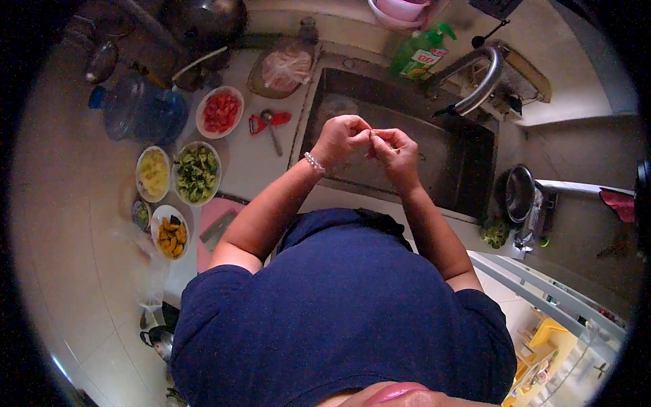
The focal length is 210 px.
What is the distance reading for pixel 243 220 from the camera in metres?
0.305

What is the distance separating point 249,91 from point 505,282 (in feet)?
4.930

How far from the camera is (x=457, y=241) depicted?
32.6 centimetres

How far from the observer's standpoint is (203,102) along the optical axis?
0.522 meters

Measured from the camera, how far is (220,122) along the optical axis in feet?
1.770

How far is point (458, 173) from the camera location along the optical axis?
0.767 metres

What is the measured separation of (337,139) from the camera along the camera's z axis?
31.1 centimetres

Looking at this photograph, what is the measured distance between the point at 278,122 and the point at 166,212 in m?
0.486

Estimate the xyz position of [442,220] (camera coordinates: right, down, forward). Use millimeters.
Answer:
(196, 22, 333)

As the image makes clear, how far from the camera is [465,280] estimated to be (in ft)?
0.923

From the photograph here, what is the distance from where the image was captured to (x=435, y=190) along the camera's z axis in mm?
835

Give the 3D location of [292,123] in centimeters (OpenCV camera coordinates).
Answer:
(-11.5, -24.3, 56.7)

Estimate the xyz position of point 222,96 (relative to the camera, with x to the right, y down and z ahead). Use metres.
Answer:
(-0.339, -0.347, 0.524)

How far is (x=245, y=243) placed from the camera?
30.3cm
